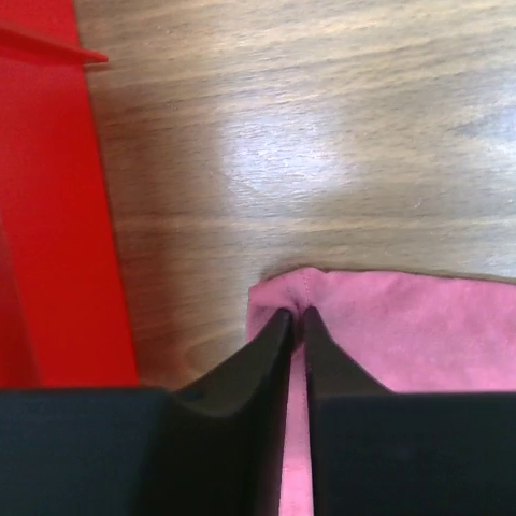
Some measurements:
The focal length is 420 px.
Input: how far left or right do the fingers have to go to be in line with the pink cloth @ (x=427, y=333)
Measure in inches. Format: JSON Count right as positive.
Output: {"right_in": 1.8}
